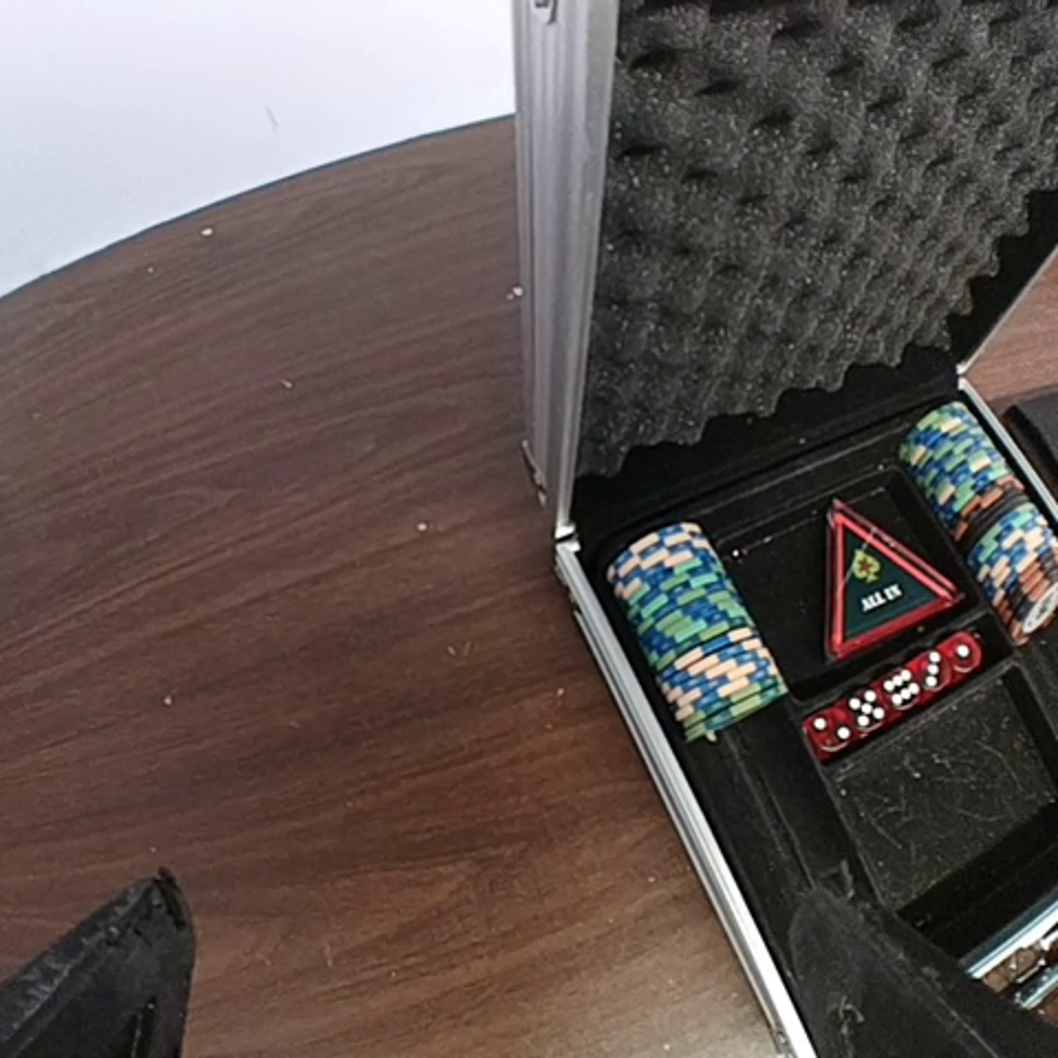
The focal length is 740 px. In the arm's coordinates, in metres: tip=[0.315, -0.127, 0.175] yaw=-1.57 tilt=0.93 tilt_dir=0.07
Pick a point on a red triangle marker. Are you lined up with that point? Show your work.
Red triangle marker: at (889, 589)
Going straight down, the gripper lands at: (538, 922)
Error right in the picture ≈ 0.143 m
Error up in the picture ≈ 0.115 m
Picture right, in the arm's axes = (cos(yaw), sin(yaw)) = (cos(-1.57), sin(-1.57)) = (0.001, -1.000)
Picture up, in the arm's axes = (-sin(yaw), cos(yaw)) = (1.000, 0.001)
Move = error right × picture right + error up × picture up = 0.143 × (0.001, -1.000) + 0.115 × (1.000, 0.001) = (0.115, -0.143) m
New position = tip + move = (0.315, -0.127) + (0.115, -0.143) = (0.430, -0.270) m
Length of the move = √(0.115² + (-0.143)²) = 0.184 m
Lined up (within 0.02 m)? 0.184 ≥ 0.02, so no
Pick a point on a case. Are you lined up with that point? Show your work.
Case: at (790, 208)
Going straight down, the gripper lands at: (538, 922)
Error right in the picture ≈ 0.072 m
Error up in the picture ≈ 0.151 m
Picture right, in the arm's axes = (cos(yaw), sin(yaw)) = (cos(-1.57), sin(-1.57)) = (0.001, -1.000)
Picture up, in the arm's axes = (-sin(yaw), cos(yaw)) = (1.000, 0.001)
Move = error right × picture right + error up × picture up = 0.072 × (0.001, -1.000) + 0.151 × (1.000, 0.001) = (0.151, -0.072) m
New position = tip + move = (0.315, -0.127) + (0.151, -0.072) = (0.466, -0.199) m
Length of the move = √(0.151² + (-0.072)²) = 0.167 m
Lined up (within 0.02 m)? 0.167 ≥ 0.02, so no
